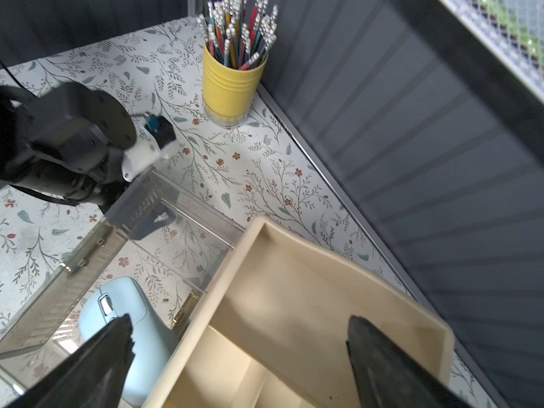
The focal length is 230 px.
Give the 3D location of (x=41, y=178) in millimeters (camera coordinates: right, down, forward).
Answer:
(-211, -22, 183)

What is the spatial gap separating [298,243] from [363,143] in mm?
355

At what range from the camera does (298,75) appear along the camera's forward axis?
0.51 metres

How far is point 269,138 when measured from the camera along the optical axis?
532mm

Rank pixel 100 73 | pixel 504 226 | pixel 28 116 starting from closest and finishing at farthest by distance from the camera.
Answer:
1. pixel 28 116
2. pixel 504 226
3. pixel 100 73

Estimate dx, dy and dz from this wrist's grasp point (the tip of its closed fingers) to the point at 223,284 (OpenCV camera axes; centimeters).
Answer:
(-2.3, 0.5, 6.7)

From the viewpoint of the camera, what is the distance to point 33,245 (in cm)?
32.4

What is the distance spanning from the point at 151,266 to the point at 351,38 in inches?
19.55

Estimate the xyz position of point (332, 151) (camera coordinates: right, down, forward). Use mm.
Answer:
(133, -113, 546)

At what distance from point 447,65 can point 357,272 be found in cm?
31.0

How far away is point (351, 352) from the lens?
106 mm

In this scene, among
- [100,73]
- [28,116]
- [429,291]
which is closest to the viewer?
[28,116]

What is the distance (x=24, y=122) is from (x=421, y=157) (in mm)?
514

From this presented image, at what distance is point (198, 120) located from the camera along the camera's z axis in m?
0.49

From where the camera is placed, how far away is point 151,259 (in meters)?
0.38

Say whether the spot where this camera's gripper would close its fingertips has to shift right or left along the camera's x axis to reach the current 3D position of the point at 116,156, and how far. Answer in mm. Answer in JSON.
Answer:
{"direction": "left", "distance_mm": 137}

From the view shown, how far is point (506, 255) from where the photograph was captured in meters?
0.40

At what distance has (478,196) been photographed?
38.6 centimetres

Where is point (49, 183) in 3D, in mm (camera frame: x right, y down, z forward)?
(-213, -19, 192)

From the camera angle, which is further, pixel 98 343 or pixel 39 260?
pixel 39 260

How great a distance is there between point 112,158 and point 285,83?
0.46 metres

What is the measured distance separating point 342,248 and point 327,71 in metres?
0.33

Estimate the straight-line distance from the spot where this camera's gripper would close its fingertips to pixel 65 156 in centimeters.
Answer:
20.6

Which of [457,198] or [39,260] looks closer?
[39,260]

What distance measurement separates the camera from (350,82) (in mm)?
438

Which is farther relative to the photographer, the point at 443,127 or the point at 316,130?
the point at 316,130

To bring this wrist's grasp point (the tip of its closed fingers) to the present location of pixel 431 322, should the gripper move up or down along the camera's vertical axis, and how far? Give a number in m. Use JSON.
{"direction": "down", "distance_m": 0.033}
